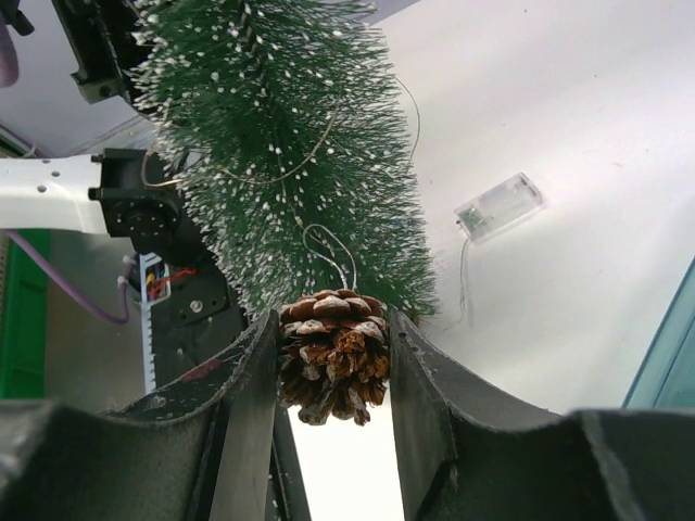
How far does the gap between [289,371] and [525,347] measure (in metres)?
0.289

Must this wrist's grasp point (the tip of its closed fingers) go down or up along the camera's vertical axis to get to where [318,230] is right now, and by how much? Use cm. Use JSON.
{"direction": "up", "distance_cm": 3.4}

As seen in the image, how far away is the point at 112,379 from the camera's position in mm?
489

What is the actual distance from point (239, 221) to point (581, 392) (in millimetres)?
306

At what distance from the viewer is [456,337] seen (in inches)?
15.19

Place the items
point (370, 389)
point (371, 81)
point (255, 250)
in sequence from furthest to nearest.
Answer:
point (255, 250) → point (371, 81) → point (370, 389)

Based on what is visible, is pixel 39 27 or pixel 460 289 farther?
pixel 39 27

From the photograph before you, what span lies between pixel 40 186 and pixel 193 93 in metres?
0.327

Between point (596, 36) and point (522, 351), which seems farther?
point (596, 36)

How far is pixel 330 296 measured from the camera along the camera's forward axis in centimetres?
14.0

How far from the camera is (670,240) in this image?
0.360 meters

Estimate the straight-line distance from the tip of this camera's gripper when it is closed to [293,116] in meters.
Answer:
0.076

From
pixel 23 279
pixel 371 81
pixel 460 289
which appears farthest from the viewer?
pixel 23 279

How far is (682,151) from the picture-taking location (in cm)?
38.8

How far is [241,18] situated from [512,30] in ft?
1.630

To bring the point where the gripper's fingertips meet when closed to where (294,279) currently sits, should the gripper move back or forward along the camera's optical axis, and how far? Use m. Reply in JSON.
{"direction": "forward", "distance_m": 0.044}

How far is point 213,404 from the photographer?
73mm

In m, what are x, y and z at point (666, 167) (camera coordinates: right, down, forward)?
(0.293, -0.089, 0.386)

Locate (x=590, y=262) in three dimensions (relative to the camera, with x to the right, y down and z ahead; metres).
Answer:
(0.215, -0.002, 0.374)

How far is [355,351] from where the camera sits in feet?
0.427

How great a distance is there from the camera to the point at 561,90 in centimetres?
45.7

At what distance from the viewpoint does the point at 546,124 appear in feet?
1.463

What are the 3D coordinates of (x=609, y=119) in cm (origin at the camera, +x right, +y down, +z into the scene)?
(26.5, -14.6, 42.4)

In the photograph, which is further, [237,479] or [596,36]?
[596,36]

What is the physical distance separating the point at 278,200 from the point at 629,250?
1.111ft

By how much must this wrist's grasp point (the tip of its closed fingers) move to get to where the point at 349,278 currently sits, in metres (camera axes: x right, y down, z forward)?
(0.005, -0.013, 0.053)
